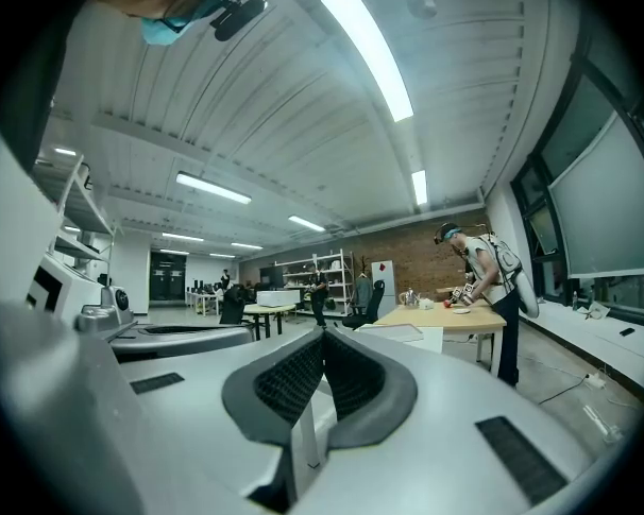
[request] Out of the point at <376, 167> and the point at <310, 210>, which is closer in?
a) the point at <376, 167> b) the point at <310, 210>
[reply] a)
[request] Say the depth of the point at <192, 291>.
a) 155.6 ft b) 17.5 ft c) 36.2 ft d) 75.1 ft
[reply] b)
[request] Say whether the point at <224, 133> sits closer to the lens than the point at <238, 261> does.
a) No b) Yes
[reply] b)
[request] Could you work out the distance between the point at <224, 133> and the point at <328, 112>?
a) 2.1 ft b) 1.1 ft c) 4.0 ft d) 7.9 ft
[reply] c)
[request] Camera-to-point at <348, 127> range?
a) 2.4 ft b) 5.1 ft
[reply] b)
